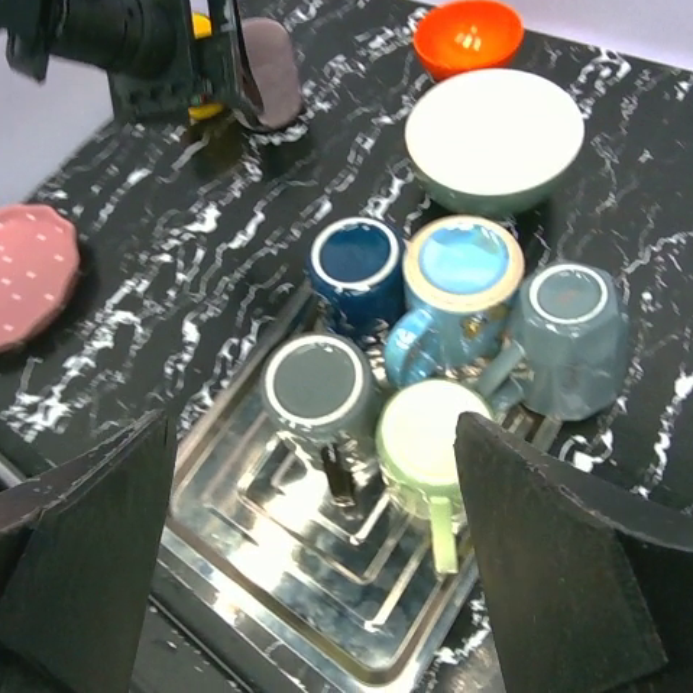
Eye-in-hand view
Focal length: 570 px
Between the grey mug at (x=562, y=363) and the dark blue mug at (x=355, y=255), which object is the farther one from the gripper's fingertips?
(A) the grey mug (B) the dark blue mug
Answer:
(B)
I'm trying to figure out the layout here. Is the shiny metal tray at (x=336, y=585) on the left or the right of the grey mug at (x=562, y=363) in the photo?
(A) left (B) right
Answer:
(A)
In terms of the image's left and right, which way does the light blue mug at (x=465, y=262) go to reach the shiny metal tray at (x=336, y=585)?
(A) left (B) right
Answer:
(A)
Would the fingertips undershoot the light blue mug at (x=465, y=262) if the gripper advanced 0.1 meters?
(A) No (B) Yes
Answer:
(B)
